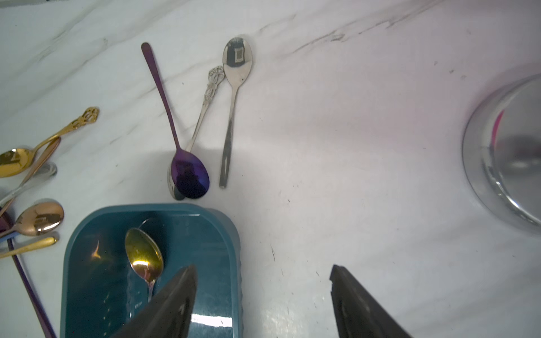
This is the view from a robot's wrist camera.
Input: Swiping on a touchscreen showing this image from the silver spoon at (237, 52) straight over to the steel spoon at (145, 258), would the swipe go right or left? Format: JSON
Output: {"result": "left"}
Input: If you spun the picture half a turn, which of the steel spoon at (145, 258) or the silver spoon at (237, 52) would sit higher in the frame? Format: JSON
Output: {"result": "the steel spoon"}
Input: Which is safer from a crop that removes the top part of the photo, the dark shiny spoon at (188, 175) or the steel spoon at (145, 258)? Format: JSON
Output: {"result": "the steel spoon"}
Input: If a person has spotted the silver spoon at (237, 52), is looking rightward in the picture the right advice for finding the steel spoon at (145, 258)? Format: JSON
Output: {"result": "no"}
